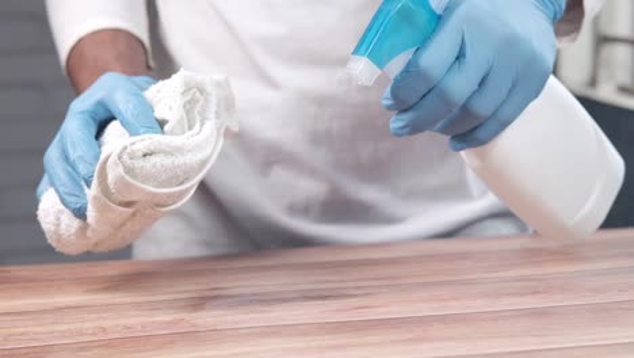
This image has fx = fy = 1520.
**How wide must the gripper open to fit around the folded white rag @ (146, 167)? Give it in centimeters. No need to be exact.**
My estimate is 9 centimeters.

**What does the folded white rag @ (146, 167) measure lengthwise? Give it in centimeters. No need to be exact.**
around 20 centimeters

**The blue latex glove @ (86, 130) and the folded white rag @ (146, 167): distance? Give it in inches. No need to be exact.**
Estimated: 6 inches.

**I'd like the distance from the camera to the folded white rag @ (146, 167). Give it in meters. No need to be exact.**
Depth: 1.23 meters.

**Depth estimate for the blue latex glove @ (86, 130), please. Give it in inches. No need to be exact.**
54 inches or so.

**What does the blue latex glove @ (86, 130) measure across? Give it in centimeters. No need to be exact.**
My estimate is 8 centimeters.

